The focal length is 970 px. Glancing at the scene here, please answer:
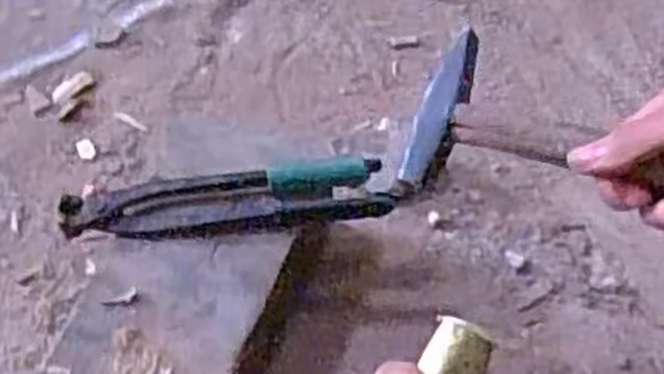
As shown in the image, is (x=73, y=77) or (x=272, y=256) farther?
(x=73, y=77)

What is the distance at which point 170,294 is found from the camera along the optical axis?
61.7 cm

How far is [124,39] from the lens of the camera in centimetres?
86.8

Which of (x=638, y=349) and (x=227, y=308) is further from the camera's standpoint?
(x=638, y=349)

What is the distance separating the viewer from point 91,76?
83.6cm

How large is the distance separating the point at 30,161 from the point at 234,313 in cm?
26.8

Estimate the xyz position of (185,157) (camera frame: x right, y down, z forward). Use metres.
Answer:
(-0.106, -0.021, 0.693)

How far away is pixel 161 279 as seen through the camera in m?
0.621

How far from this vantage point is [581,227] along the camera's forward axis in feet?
2.445

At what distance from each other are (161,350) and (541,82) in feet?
1.425

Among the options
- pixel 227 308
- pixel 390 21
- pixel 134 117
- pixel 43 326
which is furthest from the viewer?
pixel 390 21

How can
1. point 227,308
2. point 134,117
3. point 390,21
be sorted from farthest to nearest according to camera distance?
point 390,21 > point 134,117 > point 227,308

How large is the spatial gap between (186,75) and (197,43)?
40mm

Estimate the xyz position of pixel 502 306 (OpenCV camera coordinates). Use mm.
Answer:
(122, 86, 712)

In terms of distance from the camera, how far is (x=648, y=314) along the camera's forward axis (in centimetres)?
70.7

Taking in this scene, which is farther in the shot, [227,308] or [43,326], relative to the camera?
[43,326]

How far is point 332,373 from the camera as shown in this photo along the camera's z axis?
2.218 feet

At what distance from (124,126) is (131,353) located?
0.264 metres

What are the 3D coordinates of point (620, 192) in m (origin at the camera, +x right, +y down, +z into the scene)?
(0.140, 0.003, 0.485)

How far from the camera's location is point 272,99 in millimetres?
826

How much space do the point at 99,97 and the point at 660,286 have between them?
0.472 metres

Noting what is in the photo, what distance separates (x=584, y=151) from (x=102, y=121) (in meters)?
0.455

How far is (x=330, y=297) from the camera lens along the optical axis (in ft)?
2.336
